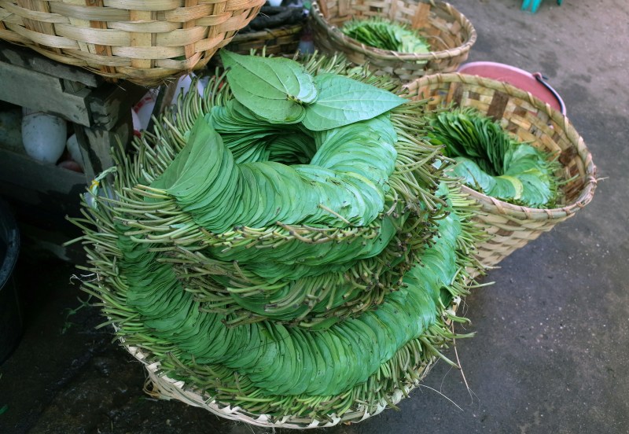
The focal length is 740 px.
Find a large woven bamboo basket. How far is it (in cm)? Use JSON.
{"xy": [240, 415], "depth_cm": 106.4}
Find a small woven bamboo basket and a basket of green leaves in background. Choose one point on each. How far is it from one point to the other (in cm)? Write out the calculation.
Small woven bamboo basket: at (526, 130), depth ≈ 173.1 cm
Basket of green leaves in background: at (509, 156), depth ≈ 163.6 cm
Difference across the image ≈ 9.6 cm
Depth difference = 173.1 - 163.6 = 9.5 cm
Total distance = √(difference across the image² + depth difference²) = √(9.6² + 9.5²) = 13.5 cm
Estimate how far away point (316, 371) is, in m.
1.047
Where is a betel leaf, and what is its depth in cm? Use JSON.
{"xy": [346, 102], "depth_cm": 107.0}
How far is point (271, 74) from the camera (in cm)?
107.6
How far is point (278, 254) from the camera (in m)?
0.924
